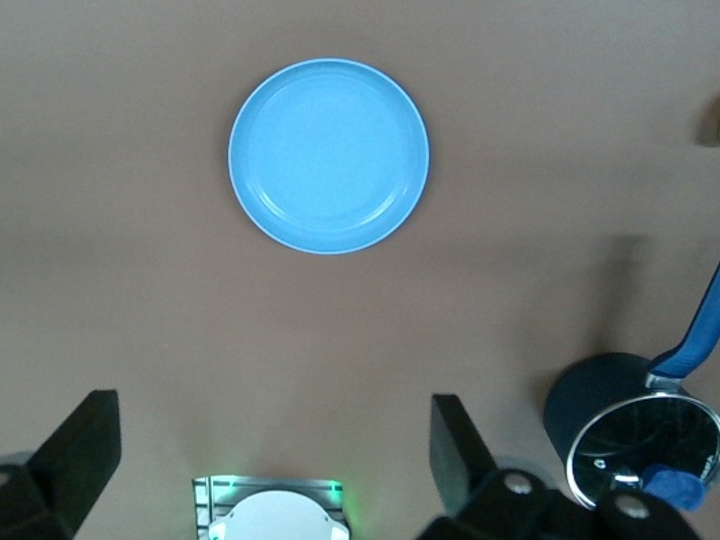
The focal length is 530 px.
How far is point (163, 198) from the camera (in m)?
0.57
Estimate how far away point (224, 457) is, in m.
0.68
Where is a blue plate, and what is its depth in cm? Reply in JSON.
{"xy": [328, 142], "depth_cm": 53.6}
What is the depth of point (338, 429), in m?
0.67
